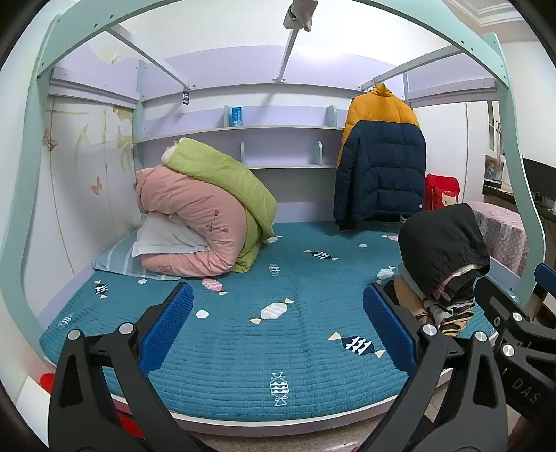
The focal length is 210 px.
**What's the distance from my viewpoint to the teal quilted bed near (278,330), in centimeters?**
60.0 cm

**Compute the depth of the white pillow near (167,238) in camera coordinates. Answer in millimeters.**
847 mm

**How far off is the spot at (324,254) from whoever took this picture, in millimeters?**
1058 mm

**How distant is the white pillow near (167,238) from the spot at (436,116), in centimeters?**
225.8 cm

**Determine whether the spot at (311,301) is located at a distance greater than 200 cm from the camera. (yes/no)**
No

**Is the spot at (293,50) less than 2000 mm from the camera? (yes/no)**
Yes

